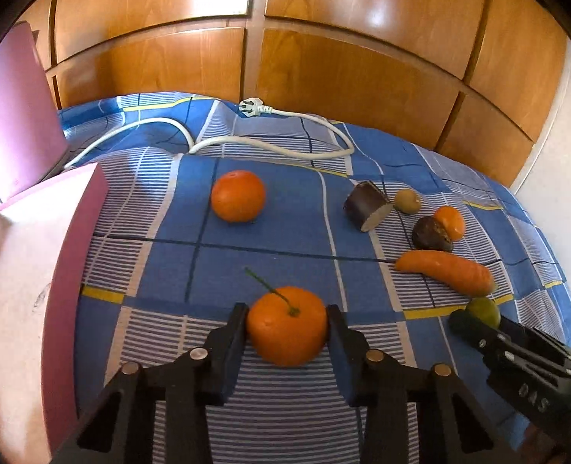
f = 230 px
### What's the distance from my viewpoint to the stemmed orange near (286, 324) (millimeters)? Tell me briefly.
Roughly 92 millimetres from the viewpoint.

### Check the photo: how much farther is the spot at (399, 156) than the spot at (426, 257) (millimeters)? Tell me briefly.
I'd say 133 millimetres.

### does the spot at (333, 170) sit closer to the lens than the spot at (292, 228) does
(yes/no)
No

### Which is closer: the spot at (209, 219), the spot at (251, 311)? Tell me briefly.
The spot at (251, 311) is nearer the lens.

### How far away from the viewer does the spot at (456, 185) sit (millimeters)? Tell me briefly.
Roughly 288 millimetres from the viewpoint.

### What is the true 3D distance from the stemmed orange near (286, 324) to the spot at (426, 257) (millimeters)? Tell me briefly.
My estimate is 125 millimetres.

### dist the spot at (209, 219) to the spot at (456, 185) (millimeters)? Tell me briefly.
About 353 millimetres, straight-line.

